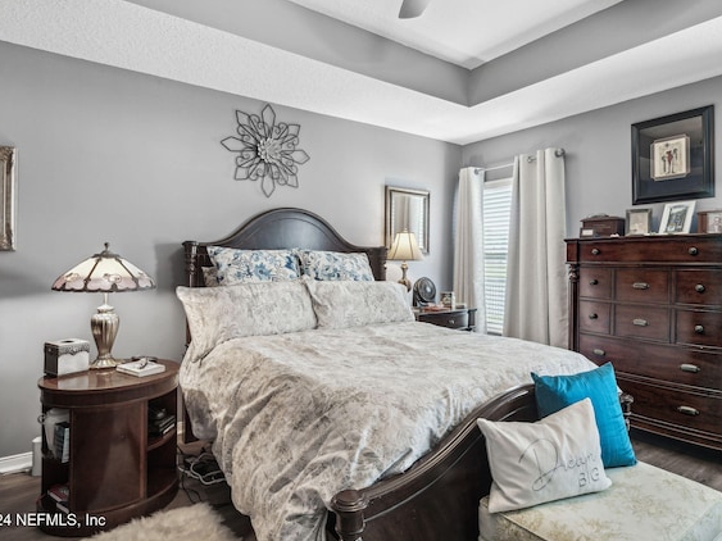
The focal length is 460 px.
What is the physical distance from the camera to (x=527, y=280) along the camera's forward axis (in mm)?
4066

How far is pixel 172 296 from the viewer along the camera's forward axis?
3177 mm

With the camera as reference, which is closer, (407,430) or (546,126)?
(407,430)

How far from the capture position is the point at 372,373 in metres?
1.85

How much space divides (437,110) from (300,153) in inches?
46.9

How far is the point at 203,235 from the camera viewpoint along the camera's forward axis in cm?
330

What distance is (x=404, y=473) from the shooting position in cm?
143

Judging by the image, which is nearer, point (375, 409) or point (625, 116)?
point (375, 409)

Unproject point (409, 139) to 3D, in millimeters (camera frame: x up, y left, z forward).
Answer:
(1279, -477, 4423)

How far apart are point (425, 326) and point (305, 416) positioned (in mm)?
1539

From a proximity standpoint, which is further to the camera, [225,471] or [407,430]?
[225,471]

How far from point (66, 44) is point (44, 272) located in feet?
4.35

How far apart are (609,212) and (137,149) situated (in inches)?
138

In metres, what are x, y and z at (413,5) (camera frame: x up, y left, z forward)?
(1.20, -0.24, 2.06)

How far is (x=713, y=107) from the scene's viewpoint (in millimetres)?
2969

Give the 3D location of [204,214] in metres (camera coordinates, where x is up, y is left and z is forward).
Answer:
(0.40, 1.12, 3.31)

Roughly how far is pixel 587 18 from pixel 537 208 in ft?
4.98

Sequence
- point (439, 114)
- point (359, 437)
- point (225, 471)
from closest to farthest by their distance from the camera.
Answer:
point (359, 437) < point (225, 471) < point (439, 114)

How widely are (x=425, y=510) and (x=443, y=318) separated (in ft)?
8.21

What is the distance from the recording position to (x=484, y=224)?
15.1 ft

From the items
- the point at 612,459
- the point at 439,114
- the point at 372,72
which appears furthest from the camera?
the point at 439,114

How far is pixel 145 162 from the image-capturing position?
10.1ft

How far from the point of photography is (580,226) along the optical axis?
149 inches
